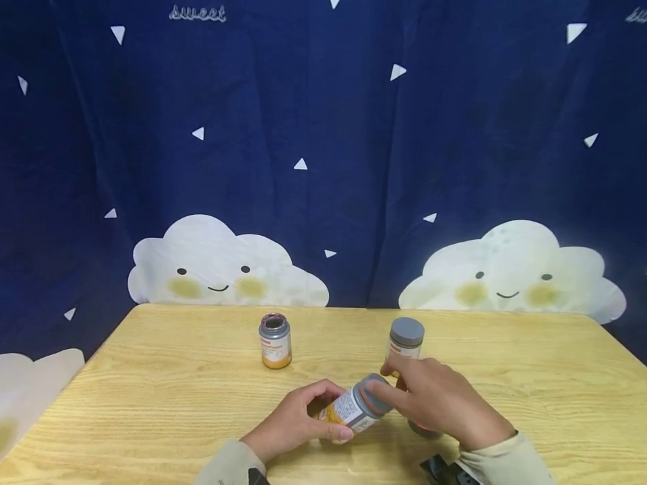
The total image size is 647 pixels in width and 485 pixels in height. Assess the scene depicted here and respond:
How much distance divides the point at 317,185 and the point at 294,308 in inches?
12.47

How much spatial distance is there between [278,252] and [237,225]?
0.327 feet

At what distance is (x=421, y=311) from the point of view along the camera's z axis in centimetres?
71.0

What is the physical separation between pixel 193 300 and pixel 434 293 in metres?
0.523

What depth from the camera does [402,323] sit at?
0.522 metres

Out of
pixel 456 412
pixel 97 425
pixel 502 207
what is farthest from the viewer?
pixel 502 207

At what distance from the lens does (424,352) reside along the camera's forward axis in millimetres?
613

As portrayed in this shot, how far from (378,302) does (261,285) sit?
0.833 ft

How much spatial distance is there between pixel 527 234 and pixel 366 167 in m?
0.341

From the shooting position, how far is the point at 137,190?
0.574m

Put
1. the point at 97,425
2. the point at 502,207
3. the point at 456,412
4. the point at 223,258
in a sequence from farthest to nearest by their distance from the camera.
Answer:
the point at 223,258 → the point at 502,207 → the point at 97,425 → the point at 456,412

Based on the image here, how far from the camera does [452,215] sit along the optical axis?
1.960ft

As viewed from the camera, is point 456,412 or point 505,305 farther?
point 505,305

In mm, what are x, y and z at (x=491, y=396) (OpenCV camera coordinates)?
(267, 273, 526)

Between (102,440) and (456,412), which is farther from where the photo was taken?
(102,440)

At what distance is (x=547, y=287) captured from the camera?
2.238 feet

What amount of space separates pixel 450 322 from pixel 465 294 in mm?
74

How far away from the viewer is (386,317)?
692 mm

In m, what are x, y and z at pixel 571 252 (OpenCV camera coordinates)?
(0.469, 0.022, 0.630)

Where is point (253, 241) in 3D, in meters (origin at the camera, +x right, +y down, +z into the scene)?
(-0.140, -0.002, 0.633)

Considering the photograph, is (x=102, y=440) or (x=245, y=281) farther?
(x=245, y=281)

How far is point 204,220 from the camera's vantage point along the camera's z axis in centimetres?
60.3

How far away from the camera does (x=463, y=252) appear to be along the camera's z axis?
2.102 feet
